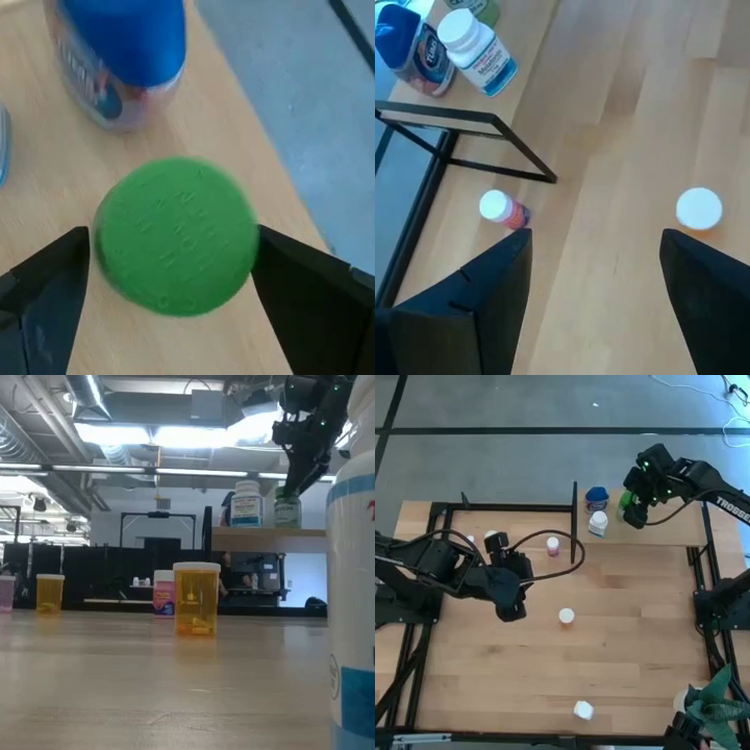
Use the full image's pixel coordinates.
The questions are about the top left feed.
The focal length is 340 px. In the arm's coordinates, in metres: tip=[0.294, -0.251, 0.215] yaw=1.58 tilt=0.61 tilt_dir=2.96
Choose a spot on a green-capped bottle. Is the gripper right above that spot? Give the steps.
Green-capped bottle: pixel (174, 250)
Spot straight below the gripper: (171, 242)
Offset right in the image ≈ -0.004 m
Offset up in the image ≈ -0.003 m
Image right, in the arm's axes = (cos(yaw), sin(yaw)) = (cos(1.58), sin(1.58)) = (-0.009, 1.000)
Image up, in the arm's axes = (-sin(yaw), cos(yaw)) = (-1.000, -0.009)
Move = offset right * image right + offset up * image up = -0.004 * (-0.009, 1.000) + (-0.003) * (-1.000, -0.009) = (0.003, -0.004) m
Target = tip + move = (0.294, -0.251) + (0.003, -0.004) = (0.297, -0.255) m
Distance to move = sqrt(0.003^2 + (-0.004)^2) = 0.005 m
Lined up (within 0.02 m)? 0.005 < 0.02, so yes
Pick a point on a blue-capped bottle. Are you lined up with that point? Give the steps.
Blue-capped bottle: pixel (115, 57)
Spot straight below the gripper: (171, 242)
Offset right in the image ≈ -0.019 m
Offset up in the image ≈ 0.066 m
Image right, in the arm's axes = (cos(yaw), sin(yaw)) = (cos(1.58), sin(1.58)) = (-0.009, 1.000)
Image up, in the arm's axes = (-sin(yaw), cos(yaw)) = (-1.000, -0.009)
Move = offset right * image right + offset up * image up = -0.019 * (-0.009, 1.000) + 0.066 * (-1.000, -0.009) = (-0.066, -0.020) m
Target = tip + move = (0.294, -0.251) + (-0.066, -0.020) = (0.228, -0.271) m
Distance to move = sqrt((-0.066)^2 + (-0.020)^2) = 0.069 m
Lined up (within 0.02 m)? 0.069 >= 0.02, so no
